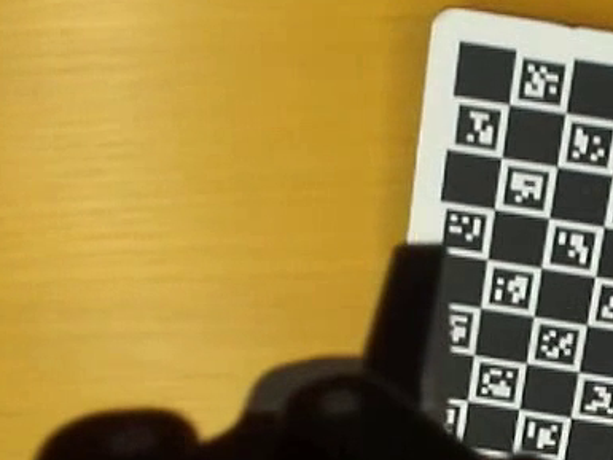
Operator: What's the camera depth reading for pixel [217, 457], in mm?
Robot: 119 millimeters
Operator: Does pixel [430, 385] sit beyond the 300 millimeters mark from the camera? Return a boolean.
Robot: False
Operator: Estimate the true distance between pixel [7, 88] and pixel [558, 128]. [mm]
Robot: 211 millimeters
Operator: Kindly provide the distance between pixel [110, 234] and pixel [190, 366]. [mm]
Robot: 61 millimeters
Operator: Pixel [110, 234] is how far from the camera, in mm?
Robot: 479 millimeters
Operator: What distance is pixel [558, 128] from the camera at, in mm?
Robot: 400 millimeters
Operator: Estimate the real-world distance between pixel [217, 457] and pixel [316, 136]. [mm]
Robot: 329 millimeters
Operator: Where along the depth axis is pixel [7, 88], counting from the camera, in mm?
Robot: 471 millimeters
